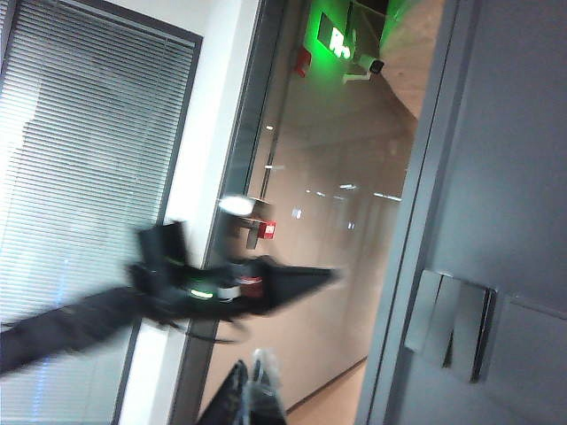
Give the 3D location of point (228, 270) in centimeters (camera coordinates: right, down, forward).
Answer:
(-6.1, 6.0, 40.4)

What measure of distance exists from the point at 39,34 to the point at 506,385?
6.522ft

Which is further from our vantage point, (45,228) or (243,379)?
(45,228)

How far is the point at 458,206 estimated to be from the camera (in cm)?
39.5

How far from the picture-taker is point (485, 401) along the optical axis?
33.1 centimetres

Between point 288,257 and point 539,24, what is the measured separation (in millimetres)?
1807

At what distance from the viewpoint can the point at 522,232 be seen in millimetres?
328

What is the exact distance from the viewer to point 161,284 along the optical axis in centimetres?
43.3

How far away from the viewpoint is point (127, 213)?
1.912 m

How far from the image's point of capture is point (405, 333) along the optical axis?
1.405 ft

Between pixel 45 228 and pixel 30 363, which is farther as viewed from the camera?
pixel 45 228

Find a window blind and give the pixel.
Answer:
[89,177]

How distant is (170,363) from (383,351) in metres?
1.239

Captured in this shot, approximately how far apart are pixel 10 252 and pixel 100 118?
26.93 inches

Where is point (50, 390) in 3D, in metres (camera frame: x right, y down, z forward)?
(-1.080, 0.810, 1.826)

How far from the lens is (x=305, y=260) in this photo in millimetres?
2207

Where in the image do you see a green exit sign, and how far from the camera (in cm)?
(337, 37), 194.4 cm

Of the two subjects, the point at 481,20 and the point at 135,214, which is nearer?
the point at 481,20

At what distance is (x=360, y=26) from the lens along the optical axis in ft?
6.682
